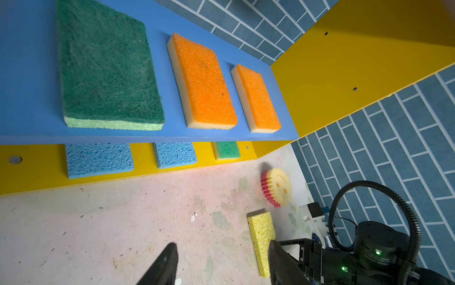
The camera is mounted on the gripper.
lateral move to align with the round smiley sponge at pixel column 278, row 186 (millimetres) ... 169 right
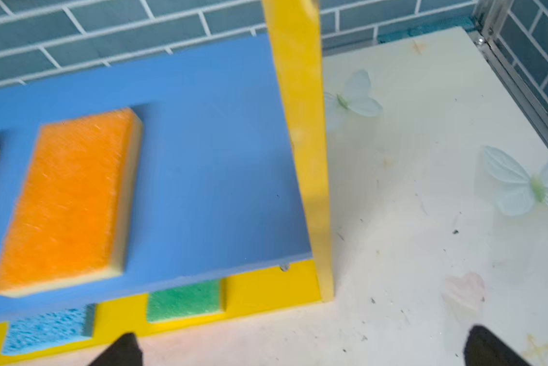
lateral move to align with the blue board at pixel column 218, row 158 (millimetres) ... 56 left
